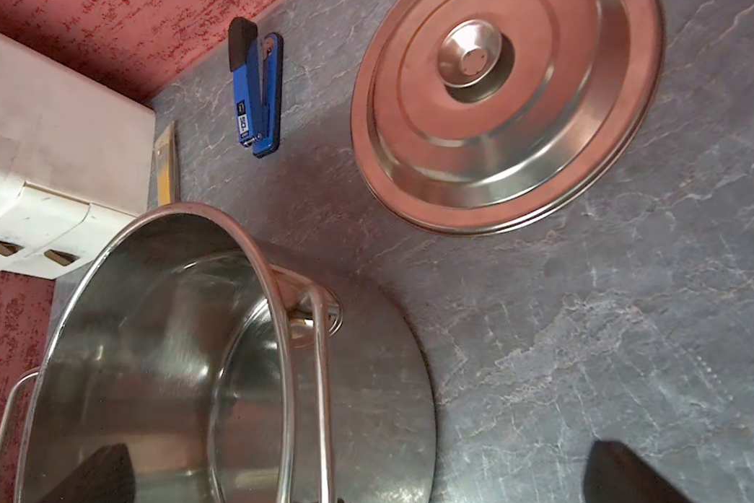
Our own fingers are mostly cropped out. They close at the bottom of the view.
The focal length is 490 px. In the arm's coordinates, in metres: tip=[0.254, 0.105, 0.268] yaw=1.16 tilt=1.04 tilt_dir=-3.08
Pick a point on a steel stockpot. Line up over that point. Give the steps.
Steel stockpot: at (232, 360)
Where the gripper would land: (620, 443)
Offset right in the picture ≈ -0.330 m
Offset up in the picture ≈ 0.060 m
Picture right, in the arm's axes = (cos(yaw), sin(yaw)) = (cos(1.16), sin(1.16)) = (0.399, 0.917)
Picture up, in the arm's axes = (-sin(yaw), cos(yaw)) = (-0.917, 0.399)
Move = offset right · picture right + offset up · picture up = -0.330 · (0.399, 0.917) + 0.060 · (-0.917, 0.399) = (-0.187, -0.279) m
New position = tip + move = (0.254, 0.105) + (-0.187, -0.279) = (0.067, -0.174) m
Distance to move = √((-0.187)² + (-0.279)²) = 0.336 m
Lined up already (within 0.02 m)? 0.336 ≥ 0.02, so no
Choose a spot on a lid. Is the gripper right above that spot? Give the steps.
Lid: at (506, 81)
Where the gripper would land: (620, 443)
Offset right in the picture ≈ -0.031 m
Offset up in the picture ≈ 0.237 m
Picture right, in the arm's axes = (cos(yaw), sin(yaw)) = (cos(1.16), sin(1.16)) = (0.399, 0.917)
Picture up, in the arm's axes = (-sin(yaw), cos(yaw)) = (-0.917, 0.399)
Move = offset right · picture right + offset up · picture up = -0.031 · (0.399, 0.917) + 0.237 · (-0.917, 0.399) = (-0.230, 0.066) m
New position = tip + move = (0.254, 0.105) + (-0.230, 0.066) = (0.024, 0.171) m
Distance to move = √((-0.230)² + 0.066²) = 0.239 m
Lined up (within 0.02 m)? 0.239 ≥ 0.02, so no
